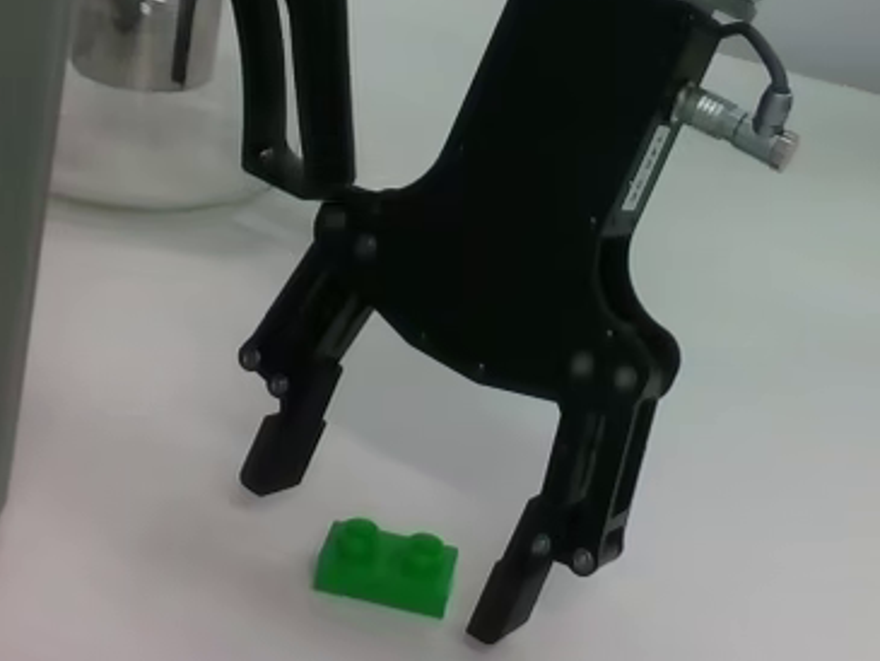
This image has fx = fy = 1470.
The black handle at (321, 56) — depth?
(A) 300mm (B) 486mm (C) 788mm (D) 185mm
(B)
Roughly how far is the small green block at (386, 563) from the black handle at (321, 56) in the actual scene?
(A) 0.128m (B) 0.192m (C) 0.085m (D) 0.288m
(B)
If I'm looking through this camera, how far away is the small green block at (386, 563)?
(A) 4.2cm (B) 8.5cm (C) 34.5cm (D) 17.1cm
(C)
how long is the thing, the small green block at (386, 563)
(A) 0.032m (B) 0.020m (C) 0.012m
(A)
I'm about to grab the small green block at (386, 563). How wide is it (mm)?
17mm.
